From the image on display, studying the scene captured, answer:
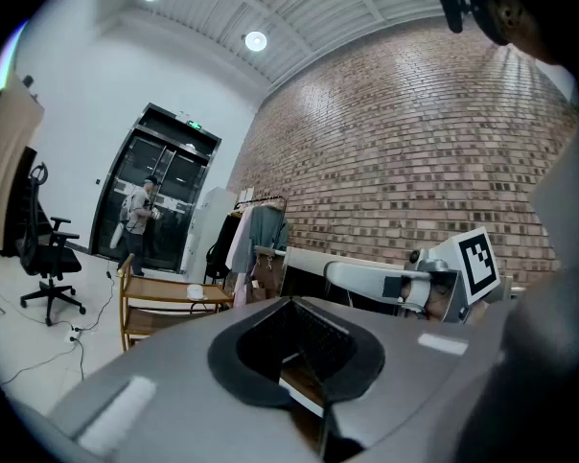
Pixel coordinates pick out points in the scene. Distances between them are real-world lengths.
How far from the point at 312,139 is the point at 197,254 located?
2313mm

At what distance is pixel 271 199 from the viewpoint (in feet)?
4.380

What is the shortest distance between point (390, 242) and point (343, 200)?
0.462 metres

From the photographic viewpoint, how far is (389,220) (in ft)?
2.640

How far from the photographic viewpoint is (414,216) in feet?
2.307

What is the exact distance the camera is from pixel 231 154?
3.223 meters

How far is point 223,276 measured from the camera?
173.7 cm

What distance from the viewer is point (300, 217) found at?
52.60 inches

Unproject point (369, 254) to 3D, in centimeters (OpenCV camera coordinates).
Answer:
(50.7, 14.7, 84.7)

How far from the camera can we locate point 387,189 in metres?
0.848

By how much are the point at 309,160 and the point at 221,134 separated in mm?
2882

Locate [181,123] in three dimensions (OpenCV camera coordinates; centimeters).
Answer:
(-232.7, -234.6, 223.6)

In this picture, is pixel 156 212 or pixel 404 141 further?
pixel 156 212

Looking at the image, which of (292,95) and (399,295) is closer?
(399,295)

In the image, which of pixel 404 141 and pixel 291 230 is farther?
pixel 291 230

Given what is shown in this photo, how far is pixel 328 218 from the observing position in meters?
1.129

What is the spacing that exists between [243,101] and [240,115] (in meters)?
0.539

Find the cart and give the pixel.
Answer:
(148, 308)

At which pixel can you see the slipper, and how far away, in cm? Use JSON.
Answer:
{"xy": [197, 292], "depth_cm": 77.4}
